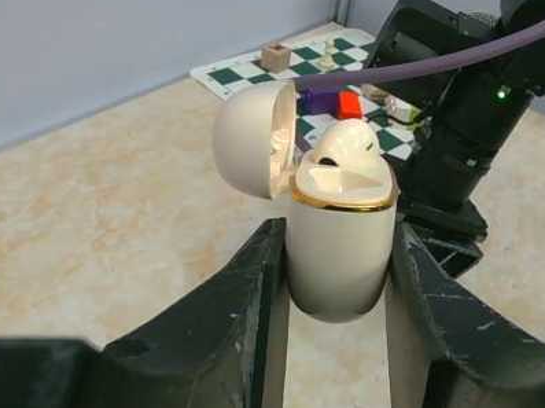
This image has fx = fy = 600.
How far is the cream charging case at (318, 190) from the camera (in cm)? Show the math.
Physical size ≈ 4.8 cm
Opposite edges: (257, 85), (379, 294)
Size in the image = √((379 − 257)² + (294 − 85)²) = 242 px
Depth = focal length × physical size / size in the image = 600 × 4.8 / 242 = 11.9 cm
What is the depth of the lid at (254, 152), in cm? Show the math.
Physical size ≈ 2.1 cm
Opposite edges: (254, 85), (254, 195)
Size in the image = 195 − 85 = 110 px
Depth = focal length × physical size / size in the image = 600 × 2.1 / 110 = 11.5 cm
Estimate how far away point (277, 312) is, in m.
0.11
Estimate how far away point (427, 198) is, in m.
0.45
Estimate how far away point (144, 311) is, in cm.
47.4
